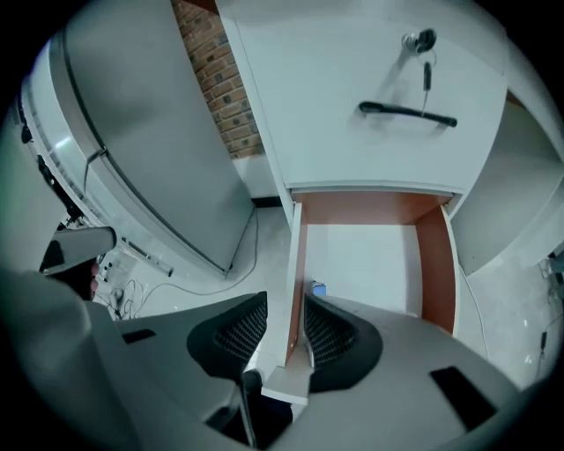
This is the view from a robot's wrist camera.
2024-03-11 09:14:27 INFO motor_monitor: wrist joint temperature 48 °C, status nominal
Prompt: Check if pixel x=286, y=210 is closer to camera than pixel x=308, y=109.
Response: nope

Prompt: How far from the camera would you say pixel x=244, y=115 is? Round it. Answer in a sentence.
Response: The camera is separated from pixel x=244, y=115 by 0.55 m.

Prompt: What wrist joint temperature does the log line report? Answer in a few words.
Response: 48 °C

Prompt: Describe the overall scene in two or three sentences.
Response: A gripper with dark, ridged fingertips reaches toward a white cabinet whose lower drawer is pulled open, showing reddish-brown sides and a small blue item inside. Above it is a closed white front with a black handle and a key in its lock. A large grey panel stands to the left, with a strip of brick-patterned wall beside it and cables on the pale floor.

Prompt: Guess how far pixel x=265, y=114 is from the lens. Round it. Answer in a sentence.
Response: Seen from the camera, pixel x=265, y=114 lies at a depth of 0.12 m.

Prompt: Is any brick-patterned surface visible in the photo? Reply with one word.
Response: Yes

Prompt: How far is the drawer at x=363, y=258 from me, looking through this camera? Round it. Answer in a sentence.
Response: Measured from the camera, the drawer at x=363, y=258 is 0.26 m away.

